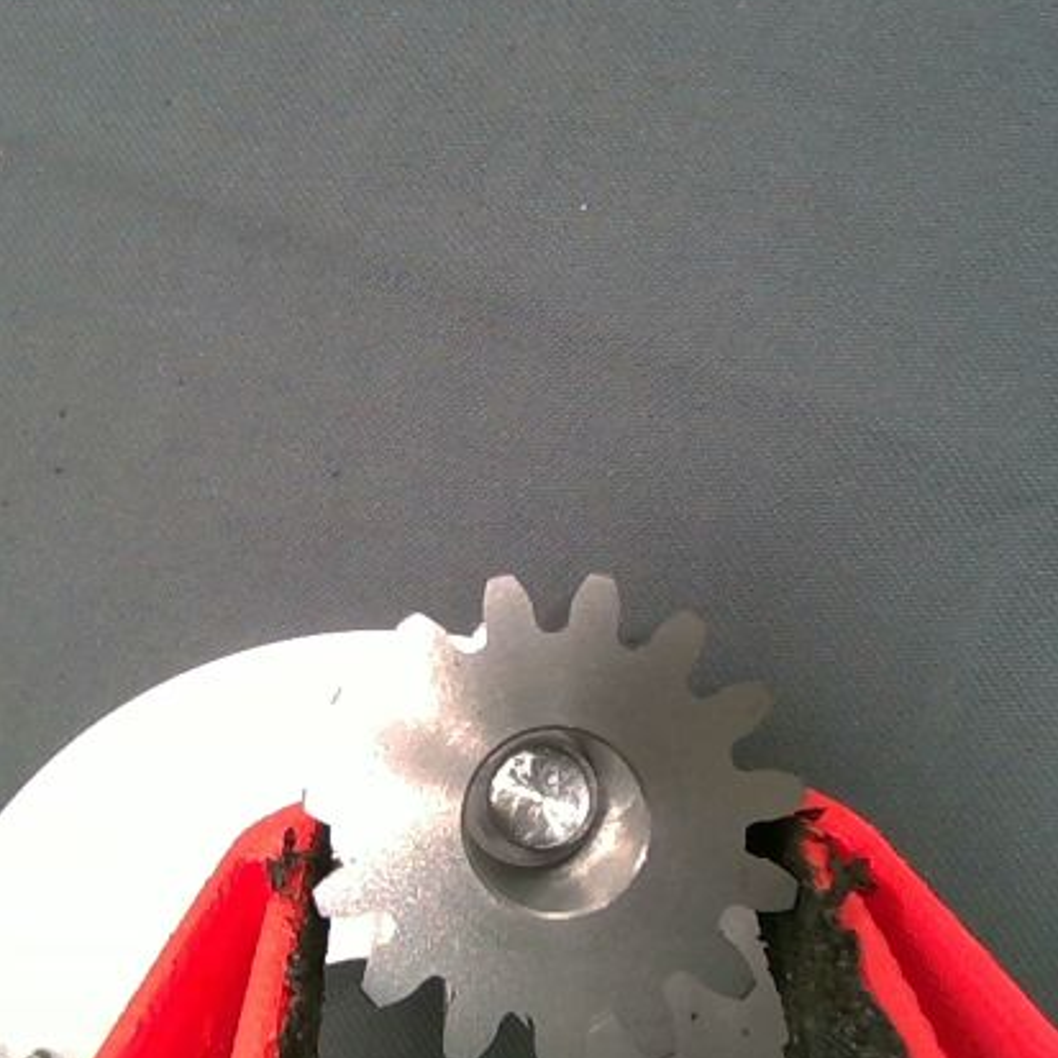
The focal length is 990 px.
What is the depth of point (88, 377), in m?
0.15
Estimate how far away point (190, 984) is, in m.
0.07
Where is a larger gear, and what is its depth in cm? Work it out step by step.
Pixel: (567, 938)
Opposite edges: (443, 1048), (684, 613)
Apparent size = sqrt((684 - 443)^2 + (1048 - 613)^2) = 497 px
Physical size ≈ 3.9 cm
Depth = focal length * physical size / apparent size = 990 * 3.9 / 497 = 7.8 cm
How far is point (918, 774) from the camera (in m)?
0.14
